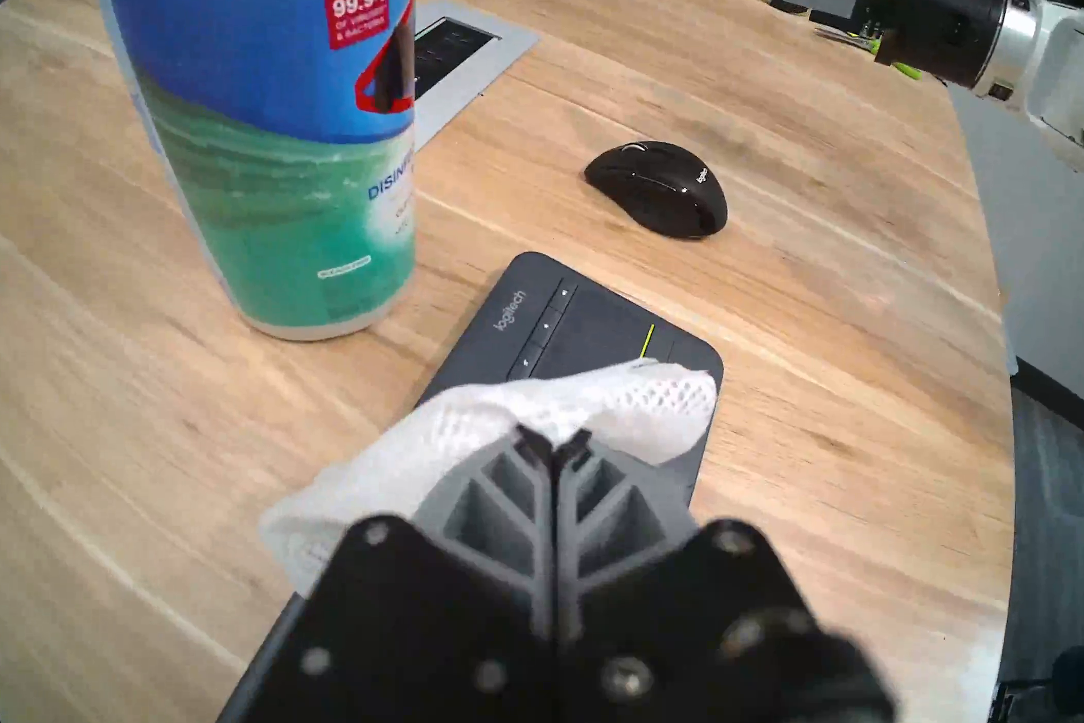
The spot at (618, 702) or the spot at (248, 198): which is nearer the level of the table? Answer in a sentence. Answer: The one that's lower is the spot at (248, 198).
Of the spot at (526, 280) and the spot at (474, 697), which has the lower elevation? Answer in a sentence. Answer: The one that's lower is the spot at (526, 280).
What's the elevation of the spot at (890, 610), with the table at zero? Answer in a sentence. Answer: The spot at (890, 610) is 0.0 cm above the table.
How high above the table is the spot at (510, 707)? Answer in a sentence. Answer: Relative to the table, the height of the spot at (510, 707) is 18.0 cm.
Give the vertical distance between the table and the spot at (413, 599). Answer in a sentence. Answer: The spot at (413, 599) is 16.7 cm above the table.
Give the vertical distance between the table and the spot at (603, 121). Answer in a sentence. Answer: Measured up from the table, the spot at (603, 121) is at 0.0 cm.
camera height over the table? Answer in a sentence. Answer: The camera is 24.4 cm above the table.
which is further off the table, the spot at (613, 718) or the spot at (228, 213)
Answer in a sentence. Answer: Of the spot at (613, 718) and the spot at (228, 213), the spot at (613, 718) is higher.
